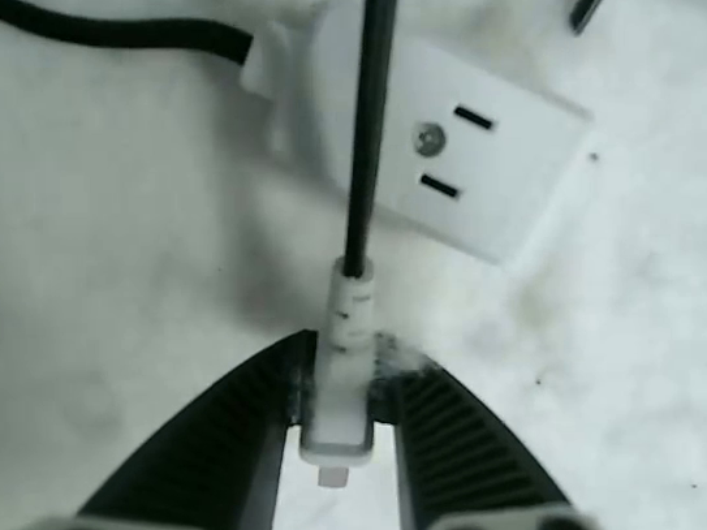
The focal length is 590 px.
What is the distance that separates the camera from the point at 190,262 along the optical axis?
119 mm

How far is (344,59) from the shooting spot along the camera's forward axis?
0.307 ft

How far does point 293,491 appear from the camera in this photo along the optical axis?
5.32 inches

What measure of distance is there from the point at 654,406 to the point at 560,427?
21 millimetres

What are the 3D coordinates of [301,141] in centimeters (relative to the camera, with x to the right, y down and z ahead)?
(-0.9, -2.0, 9.8)

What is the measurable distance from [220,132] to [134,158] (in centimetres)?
1.7

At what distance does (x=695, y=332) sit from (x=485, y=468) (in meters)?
0.06

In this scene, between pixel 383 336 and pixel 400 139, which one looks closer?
pixel 400 139

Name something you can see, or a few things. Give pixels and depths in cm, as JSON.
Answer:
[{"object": "small white two-prong plug", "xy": [337, 405], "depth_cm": 11.3}, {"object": "white outlet socket", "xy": [469, 159], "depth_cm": 9.9}]

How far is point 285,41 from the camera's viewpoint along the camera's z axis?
0.10 m

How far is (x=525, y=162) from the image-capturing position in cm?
9.9

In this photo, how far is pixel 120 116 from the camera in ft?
0.37

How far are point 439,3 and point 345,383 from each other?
72mm

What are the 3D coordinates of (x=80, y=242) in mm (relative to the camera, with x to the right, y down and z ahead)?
(-54, -4, 118)

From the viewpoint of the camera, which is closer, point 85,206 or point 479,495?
point 479,495

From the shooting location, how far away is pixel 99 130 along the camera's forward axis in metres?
0.11

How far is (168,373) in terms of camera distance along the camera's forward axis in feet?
0.41

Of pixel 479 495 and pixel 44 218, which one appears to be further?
pixel 44 218
